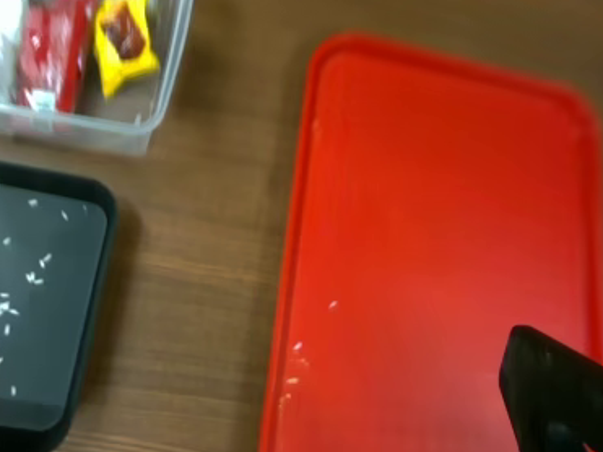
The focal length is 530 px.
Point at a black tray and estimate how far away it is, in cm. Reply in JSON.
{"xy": [28, 421], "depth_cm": 36.2}
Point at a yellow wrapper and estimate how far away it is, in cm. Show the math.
Pixel: (125, 56)
Endpoints: (94, 33), (148, 31)
Apparent size = sqrt((148 - 94)**2 + (33 - 31)**2) = 54 px
Physical size ~ 4.4 cm
Distance = focal length * physical size / apparent size = 530 * 4.4 / 54 = 43.2 cm
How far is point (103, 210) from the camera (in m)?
0.408
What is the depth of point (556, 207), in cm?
49.3
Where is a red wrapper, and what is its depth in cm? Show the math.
Pixel: (57, 31)
Endpoints: (23, 40), (86, 52)
Apparent size = sqrt((86 - 23)**2 + (52 - 40)**2) = 64 px
Physical size ~ 4.5 cm
Distance = focal length * physical size / apparent size = 530 * 4.5 / 64 = 37.3 cm
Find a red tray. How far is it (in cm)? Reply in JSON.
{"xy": [447, 252], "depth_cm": 45.9}
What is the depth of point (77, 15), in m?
0.398
